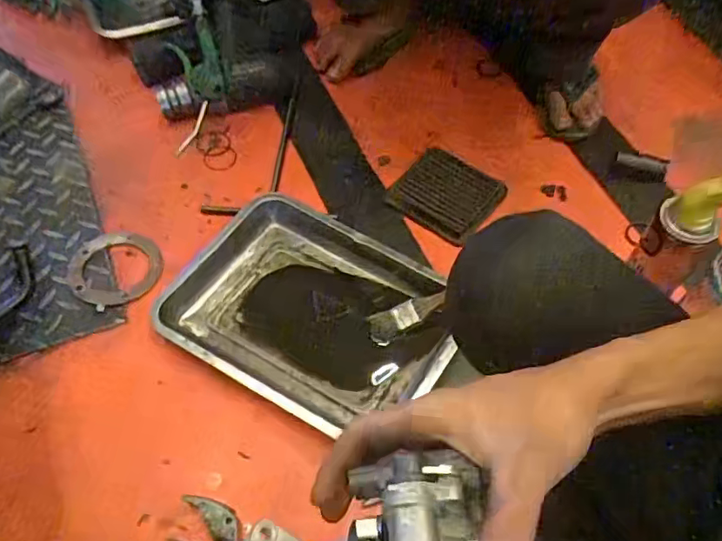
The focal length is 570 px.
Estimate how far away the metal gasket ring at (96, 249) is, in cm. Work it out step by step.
Opposite edges: (67, 269), (163, 269)
Physical size ≈ 13.0 cm
Apparent size = 163 - 67 = 96 px
Distance from the camera = focal length × physical size / apparent size = 570 × 13.0 / 96 = 77.2 cm
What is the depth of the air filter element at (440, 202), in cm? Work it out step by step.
Opposite edges: (405, 171), (487, 219)
Physical size ≈ 14.0 cm
Apparent size = √((487 - 405)² + (219 - 171)²) = 95 px
Distance from the camera = focal length × physical size / apparent size = 570 × 14.0 / 95 = 84.0 cm
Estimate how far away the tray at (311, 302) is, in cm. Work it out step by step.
Opposite edges: (213, 238), (456, 384)
Physical size ≈ 36.3 cm
Apparent size = √((456 - 213)² + (384 - 238)²) = 283 px
Distance from the camera = focal length × physical size / apparent size = 570 × 36.3 / 283 = 73.1 cm
